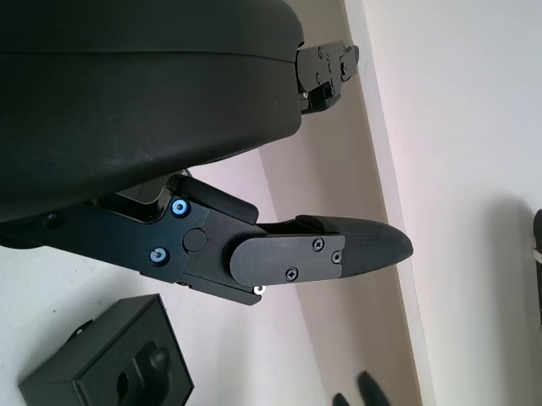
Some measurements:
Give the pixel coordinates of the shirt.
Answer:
I can't see the shirt here.
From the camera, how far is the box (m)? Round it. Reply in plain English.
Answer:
That's 0.19m.
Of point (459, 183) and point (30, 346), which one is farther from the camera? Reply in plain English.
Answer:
Point (459, 183), by depth.
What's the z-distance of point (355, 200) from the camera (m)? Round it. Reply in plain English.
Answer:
Approximately 0.65m.
